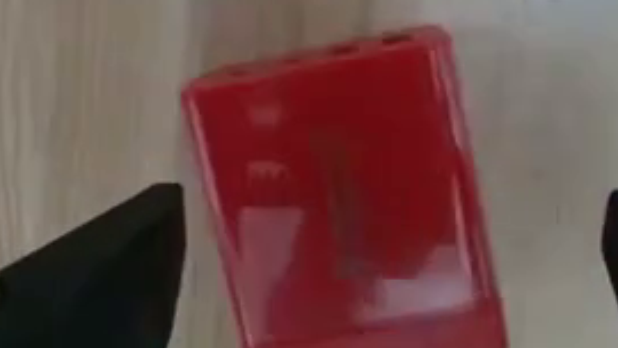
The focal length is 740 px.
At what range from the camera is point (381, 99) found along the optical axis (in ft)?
0.349

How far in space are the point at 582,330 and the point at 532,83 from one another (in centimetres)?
5.1

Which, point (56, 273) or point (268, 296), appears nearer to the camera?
point (56, 273)

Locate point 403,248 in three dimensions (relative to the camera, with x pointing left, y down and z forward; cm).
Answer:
(-1.4, 1.1, 11.3)

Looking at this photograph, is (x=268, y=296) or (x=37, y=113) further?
(x=37, y=113)

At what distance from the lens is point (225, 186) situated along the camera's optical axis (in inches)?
4.38

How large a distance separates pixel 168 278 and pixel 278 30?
57 mm

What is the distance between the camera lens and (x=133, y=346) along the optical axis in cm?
9.0

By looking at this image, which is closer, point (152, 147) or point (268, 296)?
point (268, 296)

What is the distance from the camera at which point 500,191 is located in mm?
144

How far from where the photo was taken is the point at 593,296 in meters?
0.148

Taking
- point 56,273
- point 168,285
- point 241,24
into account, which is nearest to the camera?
point 56,273

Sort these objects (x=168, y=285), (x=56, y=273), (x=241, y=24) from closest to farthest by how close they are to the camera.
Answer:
(x=56, y=273)
(x=168, y=285)
(x=241, y=24)

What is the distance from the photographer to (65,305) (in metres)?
0.072

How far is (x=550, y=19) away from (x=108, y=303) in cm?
9.4

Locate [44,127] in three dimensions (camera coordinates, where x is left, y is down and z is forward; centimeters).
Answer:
(5.2, -0.9, 14.6)

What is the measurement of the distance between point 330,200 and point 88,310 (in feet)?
0.145

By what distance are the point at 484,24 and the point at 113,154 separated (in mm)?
75

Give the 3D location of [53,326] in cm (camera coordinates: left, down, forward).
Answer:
(2.3, 1.3, 6.9)

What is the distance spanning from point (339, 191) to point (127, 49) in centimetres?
5.6

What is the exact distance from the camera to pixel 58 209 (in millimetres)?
151

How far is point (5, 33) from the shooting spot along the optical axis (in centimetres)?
14.2

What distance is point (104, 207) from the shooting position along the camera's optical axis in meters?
0.150
